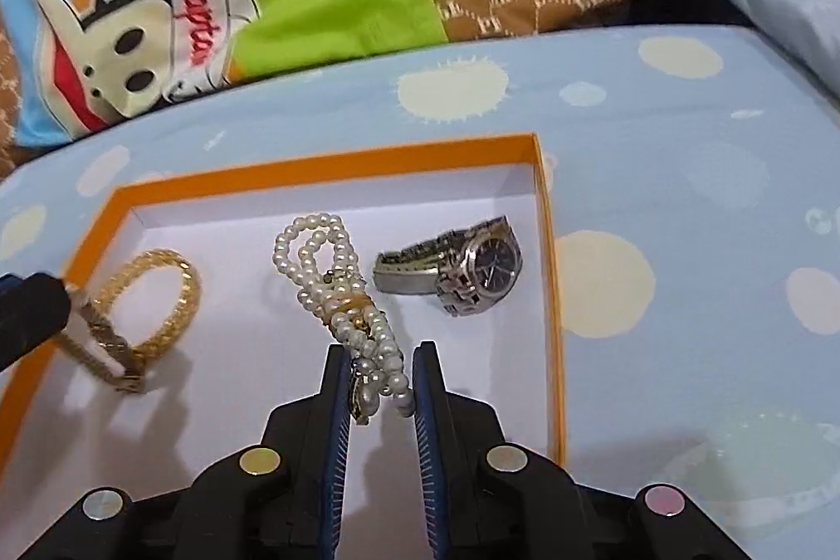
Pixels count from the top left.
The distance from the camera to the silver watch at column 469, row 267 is 169 millimeters.
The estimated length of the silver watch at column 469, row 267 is 48 millimeters.
